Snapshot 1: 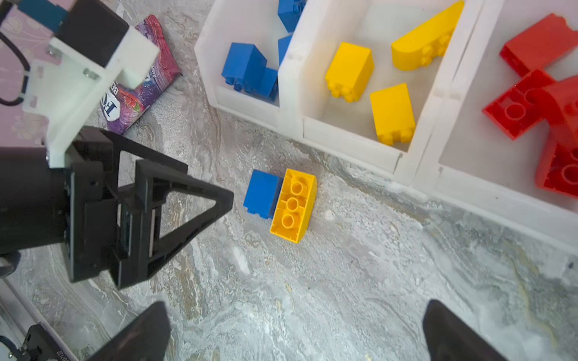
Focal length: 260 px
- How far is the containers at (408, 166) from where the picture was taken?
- about 20.4cm
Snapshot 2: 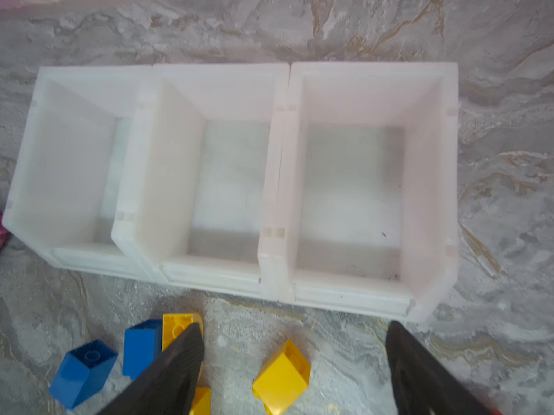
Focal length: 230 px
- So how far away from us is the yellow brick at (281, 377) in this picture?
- about 20.1cm
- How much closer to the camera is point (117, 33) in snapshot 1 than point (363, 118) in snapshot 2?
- 7.6cm
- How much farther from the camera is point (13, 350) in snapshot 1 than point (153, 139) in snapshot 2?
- 21.8cm
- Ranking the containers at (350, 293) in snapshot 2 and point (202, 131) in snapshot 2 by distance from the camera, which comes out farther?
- point (202, 131) in snapshot 2
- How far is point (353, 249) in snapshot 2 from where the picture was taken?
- about 22.6cm
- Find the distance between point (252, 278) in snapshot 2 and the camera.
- about 20.2cm
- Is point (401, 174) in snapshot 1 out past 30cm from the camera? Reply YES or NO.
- NO
